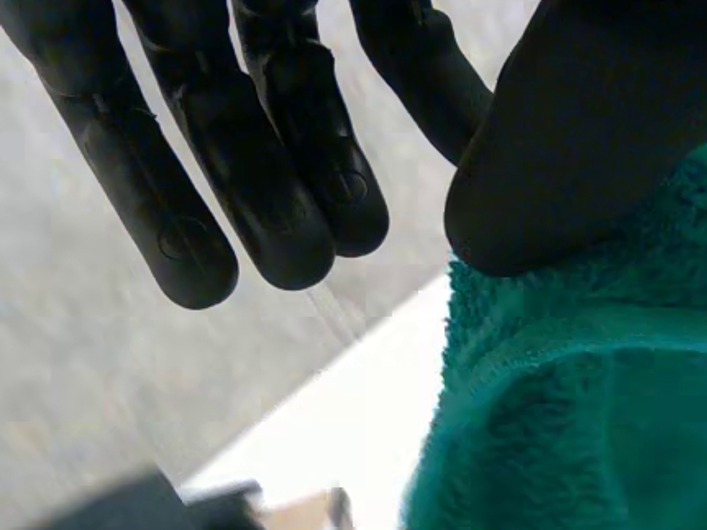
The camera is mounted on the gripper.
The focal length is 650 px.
depth at point (297, 493) - 506 mm.
point (297, 493) to point (309, 417) dist - 119 mm.
distance camera to point (68, 158) - 598 mm.
